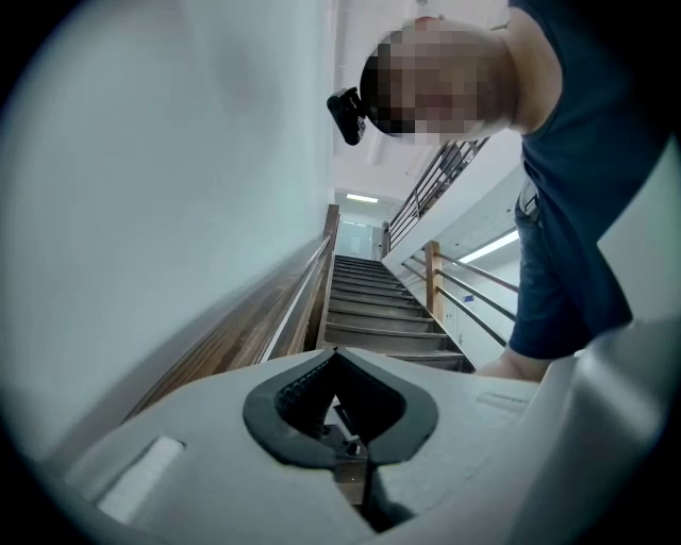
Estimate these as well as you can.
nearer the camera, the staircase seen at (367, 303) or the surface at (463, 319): staircase seen at (367, 303)
